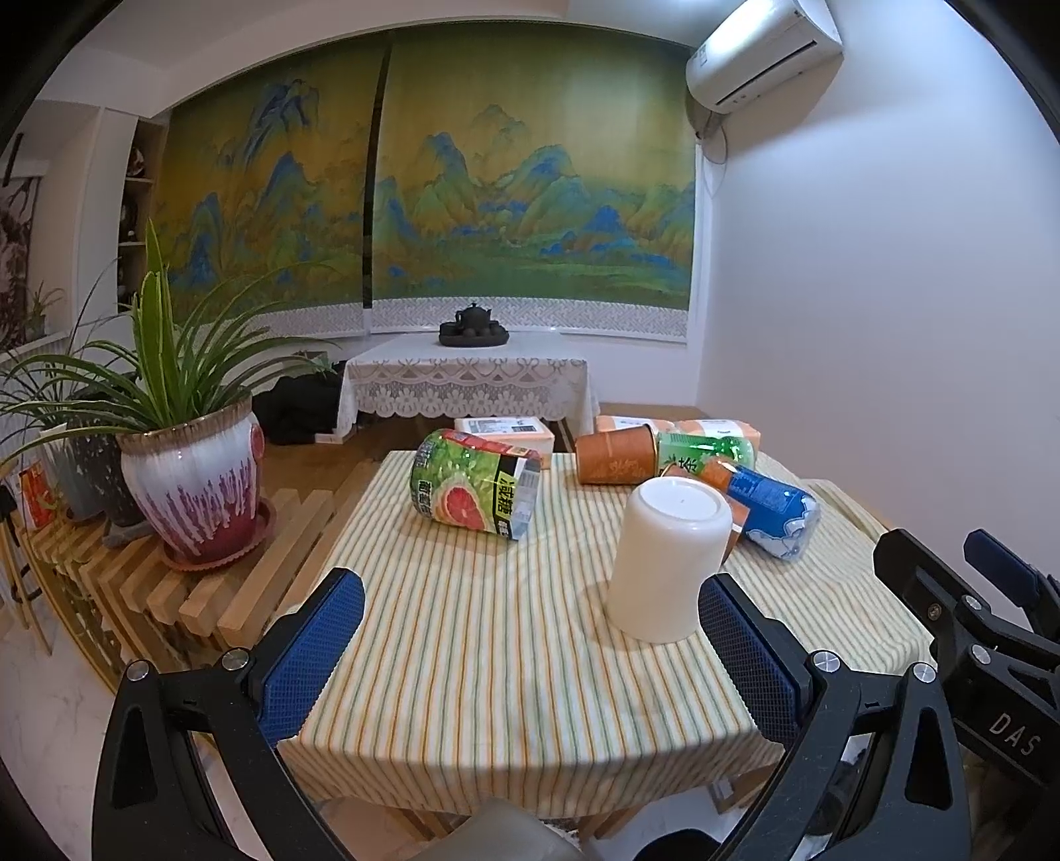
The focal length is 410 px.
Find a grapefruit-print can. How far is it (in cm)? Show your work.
Location: (474, 483)
Edges: (463, 528), (485, 440)
Size in pixels = sqrt((485 - 463)^2 + (528 - 440)^2) = 91 px
Real size: about 7.9 cm
Distance = focal length * real size / size in pixels = 410 * 7.9 / 91 = 35.6 cm
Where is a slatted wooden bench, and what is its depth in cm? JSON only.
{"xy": [198, 596], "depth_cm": 26.3}
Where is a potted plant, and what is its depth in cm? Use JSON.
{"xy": [193, 483], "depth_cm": 25.1}
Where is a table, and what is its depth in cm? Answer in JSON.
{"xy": [463, 662], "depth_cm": 23.1}
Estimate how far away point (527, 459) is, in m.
0.34
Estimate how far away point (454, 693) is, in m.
0.21
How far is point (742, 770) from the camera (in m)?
0.19
